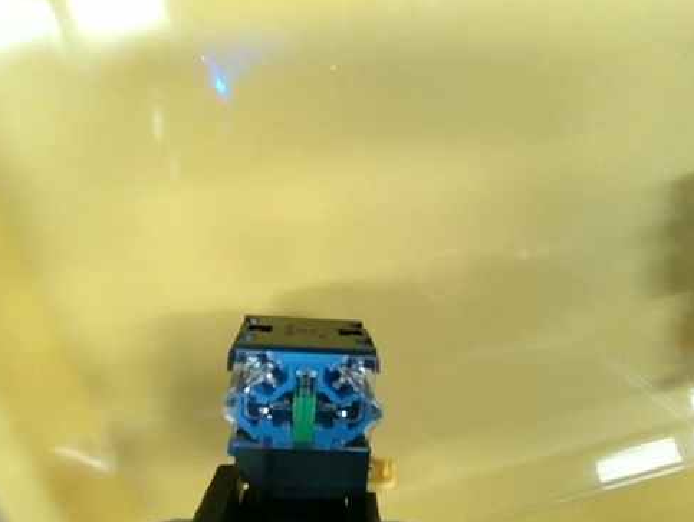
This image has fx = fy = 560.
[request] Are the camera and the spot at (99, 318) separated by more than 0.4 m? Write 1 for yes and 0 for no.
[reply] 0
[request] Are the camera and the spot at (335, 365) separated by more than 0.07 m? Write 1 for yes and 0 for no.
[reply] 1
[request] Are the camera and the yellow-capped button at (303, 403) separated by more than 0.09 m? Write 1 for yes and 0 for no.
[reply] 1
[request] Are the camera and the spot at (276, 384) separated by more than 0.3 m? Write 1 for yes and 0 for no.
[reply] 0
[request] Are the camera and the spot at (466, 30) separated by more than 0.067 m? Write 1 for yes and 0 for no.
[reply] 1
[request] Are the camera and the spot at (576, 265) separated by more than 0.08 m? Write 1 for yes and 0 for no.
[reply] 1
